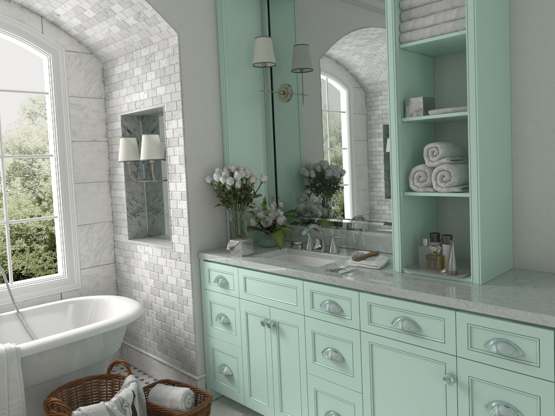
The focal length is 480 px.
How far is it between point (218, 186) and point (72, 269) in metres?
1.64

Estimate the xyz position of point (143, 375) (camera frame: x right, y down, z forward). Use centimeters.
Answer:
(-115, 162, 414)

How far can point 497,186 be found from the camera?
99.4 inches

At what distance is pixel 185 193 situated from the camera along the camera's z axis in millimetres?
3539

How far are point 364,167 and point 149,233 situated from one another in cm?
208

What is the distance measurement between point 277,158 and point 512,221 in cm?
188

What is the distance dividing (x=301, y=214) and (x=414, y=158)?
1.24 meters

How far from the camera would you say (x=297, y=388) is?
2967 mm

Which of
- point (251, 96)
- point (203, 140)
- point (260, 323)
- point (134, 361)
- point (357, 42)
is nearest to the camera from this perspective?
point (260, 323)

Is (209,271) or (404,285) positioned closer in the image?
(404,285)

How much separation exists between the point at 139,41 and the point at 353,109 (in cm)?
176

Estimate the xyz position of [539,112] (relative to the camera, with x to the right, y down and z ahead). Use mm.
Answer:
(1387, -397, 2548)

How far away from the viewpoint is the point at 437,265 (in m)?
12.8

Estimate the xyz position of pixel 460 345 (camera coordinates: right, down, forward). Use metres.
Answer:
(0.83, 0.72, 2.19)

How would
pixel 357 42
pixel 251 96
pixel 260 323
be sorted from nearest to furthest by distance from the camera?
pixel 260 323
pixel 357 42
pixel 251 96

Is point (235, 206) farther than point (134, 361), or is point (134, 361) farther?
point (134, 361)

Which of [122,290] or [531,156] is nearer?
[531,156]

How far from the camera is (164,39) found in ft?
11.8

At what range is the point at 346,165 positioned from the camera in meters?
3.47

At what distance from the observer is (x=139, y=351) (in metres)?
4.20

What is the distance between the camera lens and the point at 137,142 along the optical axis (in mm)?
4262

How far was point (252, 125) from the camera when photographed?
3.90 metres

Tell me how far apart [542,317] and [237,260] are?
1893 mm
